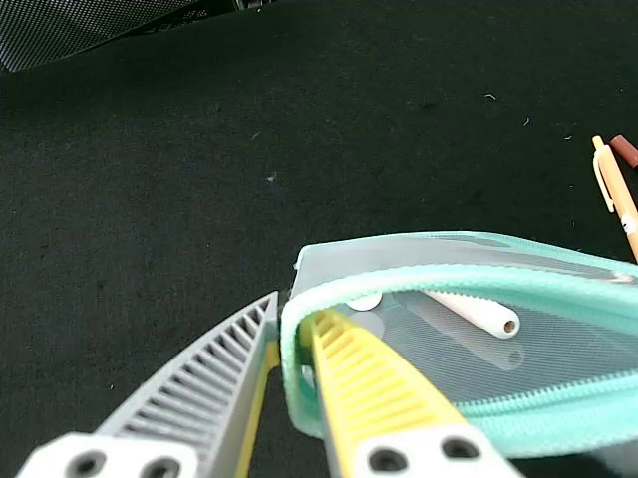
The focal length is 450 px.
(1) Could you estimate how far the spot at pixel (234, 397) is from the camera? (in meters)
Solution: 0.089 m
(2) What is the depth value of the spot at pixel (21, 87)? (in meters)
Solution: 0.414 m
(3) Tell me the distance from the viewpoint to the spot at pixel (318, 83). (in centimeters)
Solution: 37.4 cm
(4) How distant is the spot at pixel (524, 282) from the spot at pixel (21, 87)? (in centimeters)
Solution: 46.9 cm
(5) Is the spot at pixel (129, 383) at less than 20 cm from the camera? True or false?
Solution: false
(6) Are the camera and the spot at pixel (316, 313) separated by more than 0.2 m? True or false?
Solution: false
